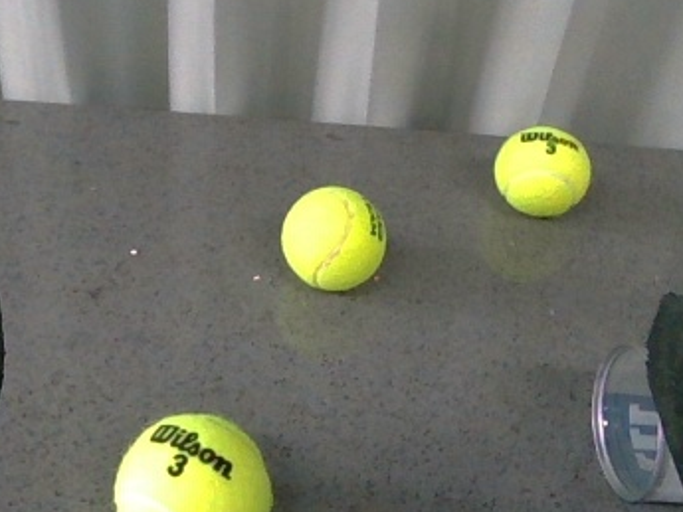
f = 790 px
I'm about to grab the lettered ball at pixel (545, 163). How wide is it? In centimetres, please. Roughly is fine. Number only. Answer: 7
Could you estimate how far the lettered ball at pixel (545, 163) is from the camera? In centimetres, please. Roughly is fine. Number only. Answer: 57
